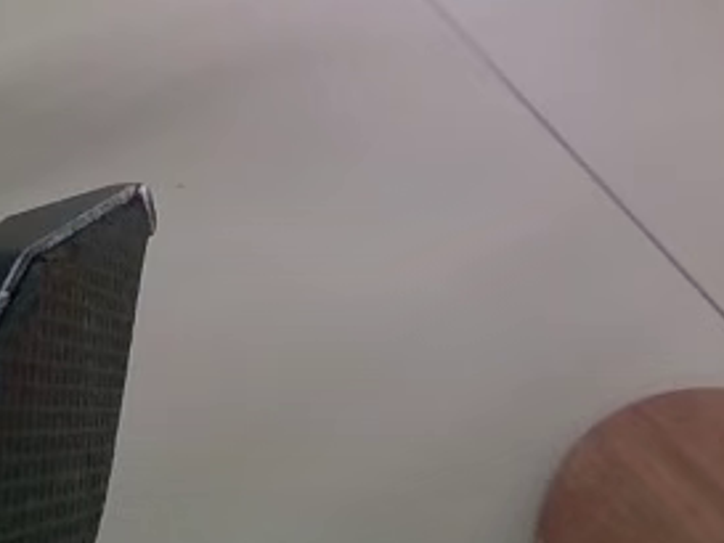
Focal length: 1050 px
Query: How far into the scene is the spot at (6,504), counting from the camera? [m]
Result: 0.071
Query: How far into the scene is the spot at (619,189), counting from the camera? [m]
Result: 0.465
Query: How far into the scene is the spot at (27,319), counting from the camera? [m]
Result: 0.074
Query: How far into the scene is the spot at (62,459), counting from the camera? [m]
Result: 0.080
